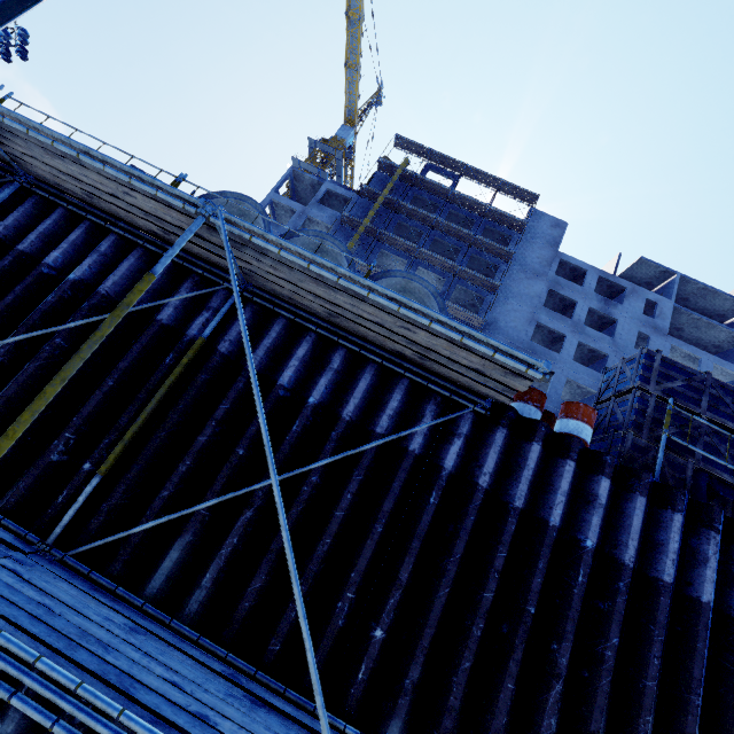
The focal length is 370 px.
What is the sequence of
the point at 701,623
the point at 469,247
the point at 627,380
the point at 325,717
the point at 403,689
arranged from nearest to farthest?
the point at 325,717 < the point at 403,689 < the point at 701,623 < the point at 627,380 < the point at 469,247

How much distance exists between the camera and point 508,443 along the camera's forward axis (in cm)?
512

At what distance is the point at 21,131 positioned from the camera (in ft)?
15.2

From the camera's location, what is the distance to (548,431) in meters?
5.18

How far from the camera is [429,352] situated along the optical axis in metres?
4.63

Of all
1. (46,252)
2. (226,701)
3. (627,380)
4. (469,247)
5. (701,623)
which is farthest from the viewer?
(469,247)

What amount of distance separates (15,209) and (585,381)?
35940 millimetres

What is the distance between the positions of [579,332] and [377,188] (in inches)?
949

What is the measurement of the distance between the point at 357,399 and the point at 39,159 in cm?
553

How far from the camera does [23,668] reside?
2541mm

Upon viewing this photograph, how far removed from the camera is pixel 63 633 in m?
3.01

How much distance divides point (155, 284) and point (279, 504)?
165 inches

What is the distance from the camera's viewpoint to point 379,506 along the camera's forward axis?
4633mm

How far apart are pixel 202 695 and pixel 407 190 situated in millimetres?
40932

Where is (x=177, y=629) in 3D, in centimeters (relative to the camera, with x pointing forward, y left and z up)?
(389, 201, -278)

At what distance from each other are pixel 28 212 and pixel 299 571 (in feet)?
22.2

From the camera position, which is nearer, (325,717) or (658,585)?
(325,717)

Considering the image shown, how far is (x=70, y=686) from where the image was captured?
251 centimetres

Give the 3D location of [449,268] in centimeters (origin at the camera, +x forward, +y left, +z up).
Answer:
(3400, -760, 908)

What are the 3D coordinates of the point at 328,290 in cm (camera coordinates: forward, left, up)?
(446, 47, 93)

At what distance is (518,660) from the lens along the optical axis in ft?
13.6

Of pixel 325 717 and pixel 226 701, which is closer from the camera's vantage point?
pixel 325 717

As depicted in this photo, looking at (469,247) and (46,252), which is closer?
(46,252)
